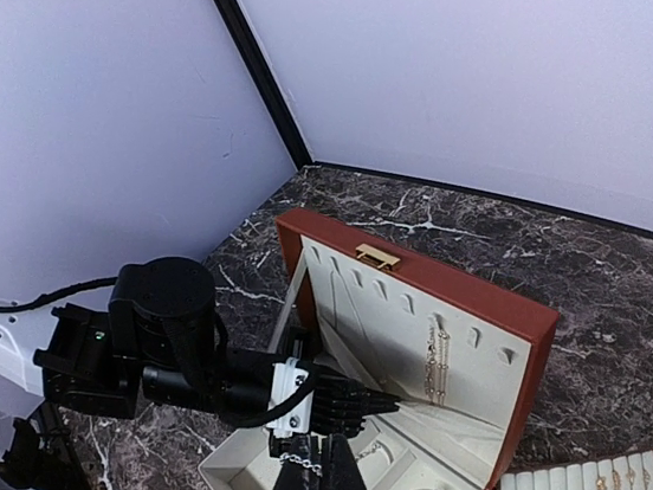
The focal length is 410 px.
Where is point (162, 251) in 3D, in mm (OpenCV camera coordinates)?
(-314, 12, 735)

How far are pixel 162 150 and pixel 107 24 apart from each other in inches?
10.06

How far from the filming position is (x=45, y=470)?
40.9 centimetres

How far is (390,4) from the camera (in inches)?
19.42

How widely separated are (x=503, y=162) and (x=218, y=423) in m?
0.539

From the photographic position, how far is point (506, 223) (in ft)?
1.761

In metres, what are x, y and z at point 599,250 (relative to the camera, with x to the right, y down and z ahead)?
(0.351, 0.007, 0.442)

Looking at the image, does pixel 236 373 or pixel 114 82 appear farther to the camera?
pixel 114 82

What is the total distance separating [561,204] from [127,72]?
731mm

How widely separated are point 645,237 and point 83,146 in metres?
0.855

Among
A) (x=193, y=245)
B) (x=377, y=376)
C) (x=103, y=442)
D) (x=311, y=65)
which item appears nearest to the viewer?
(x=377, y=376)

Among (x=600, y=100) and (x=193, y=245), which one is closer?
(x=600, y=100)

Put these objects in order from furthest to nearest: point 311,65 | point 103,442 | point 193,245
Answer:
1. point 193,245
2. point 311,65
3. point 103,442

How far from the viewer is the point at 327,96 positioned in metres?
0.723

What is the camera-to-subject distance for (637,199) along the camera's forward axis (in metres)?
0.432

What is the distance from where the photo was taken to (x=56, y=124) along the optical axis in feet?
1.756

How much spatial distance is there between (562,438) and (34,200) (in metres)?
0.779

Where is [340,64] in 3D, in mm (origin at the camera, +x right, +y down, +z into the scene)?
(24, -306, 643)

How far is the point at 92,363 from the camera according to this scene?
0.826 ft

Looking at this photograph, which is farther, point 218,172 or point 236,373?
point 218,172

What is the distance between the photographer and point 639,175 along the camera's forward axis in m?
0.410

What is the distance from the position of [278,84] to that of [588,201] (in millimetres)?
620

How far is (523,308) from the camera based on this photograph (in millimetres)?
200
